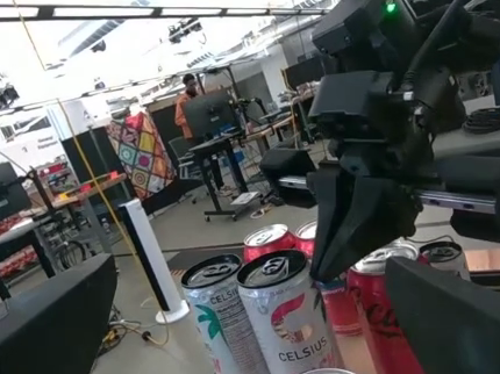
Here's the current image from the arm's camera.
- Relative to my fingertips, how far to the side is the red can at (269,241)?
A. 1.9 inches left B. 1.9 inches right
- B
- How far across, left or right, is the silver can at (279,293) from the jaws?
A. 1.2 inches right B. 1.2 inches left
- A
- Tell me whether the jaws would still fall short of the silver can at (279,293) once pushed 7 inches along their axis.
A. No B. Yes
- A
- Along the line the hand is pointing, how far ahead of the fingertips does the red can at (269,241) lie?
A. 11.4 inches B. 5.7 inches
- A
